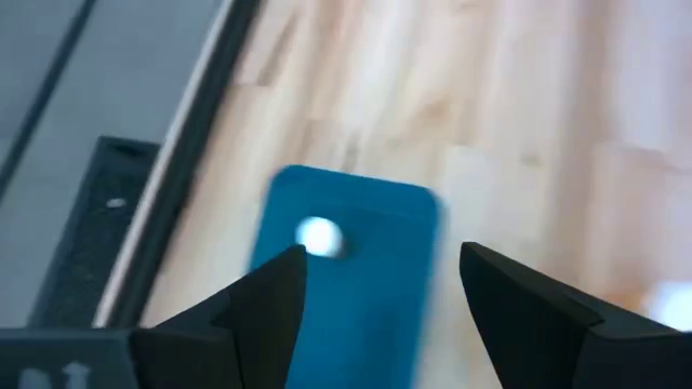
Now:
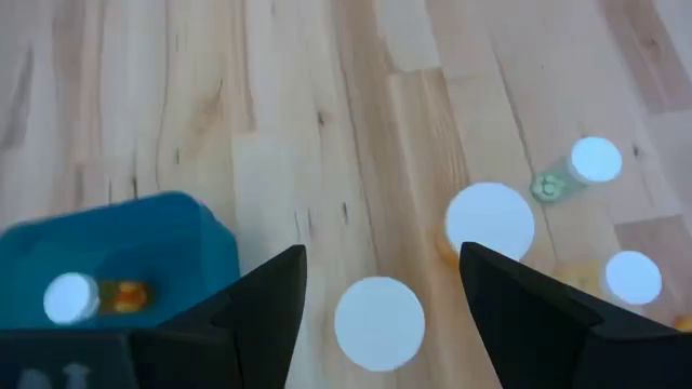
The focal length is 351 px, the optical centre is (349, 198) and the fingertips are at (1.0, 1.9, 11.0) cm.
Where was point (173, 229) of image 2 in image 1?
[384, 207]
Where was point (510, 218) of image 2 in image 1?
out of view
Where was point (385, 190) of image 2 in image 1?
[568, 243]
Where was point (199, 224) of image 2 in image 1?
[407, 211]
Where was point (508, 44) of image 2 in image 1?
out of view
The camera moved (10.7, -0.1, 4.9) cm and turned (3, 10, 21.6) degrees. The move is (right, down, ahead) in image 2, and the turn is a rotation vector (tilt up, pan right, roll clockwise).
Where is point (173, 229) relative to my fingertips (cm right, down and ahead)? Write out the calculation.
Match in image 1: (384, 207)
Lens distortion: small
With the camera's turn undone = (384, 207) rotated by (-3, -10, -21.6) degrees = (328, 223)
Parallax in x = 328 - 173 = 155 px
Pixels from centre = 328 - 349 = -21 px
Depth = (focal length · move right - pixels from centre · move ahead) / parallax = (351 · 10.7 - (-21) · 4.9) / 155 = (3755.7 - (-102.9)) / 155 = 3858.6 / 155 = 24.9 cm
Right of the camera = (x - centre x) · depth / focal length = (173 - 349) · 24.9 / 351 = -12.5 cm
Down from the camera = (y - centre y) · depth / focal length = (229 - 198) · 24.9 / 351 = 2.2 cm
Offset = (right, down, depth) - fingertips = (-12.5, 2.2, 24.9) - (1.0, 1.9, 11.0) = (-13.5, 0.3, 13.9) cm
Between the fingers? no
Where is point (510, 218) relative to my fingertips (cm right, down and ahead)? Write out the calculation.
Match in image 1: out of view, so can't triangulate
Depth ≈ 18.5 cm
Right of the camera = (x - centre x) · depth / focal length = (510 - 349) · 18.5 / 351 = 8.5 cm
Down from the camera = (y - centre y) · depth / focal length = (218 - 198) · 18.5 / 351 = 1.1 cm
Offset = (right, down, depth) - fingertips = (8.5, 1.1, 18.5) - (1.0, 1.9, 11.0) = (7.5, -0.8, 7.5) cm
Between the fingers? no
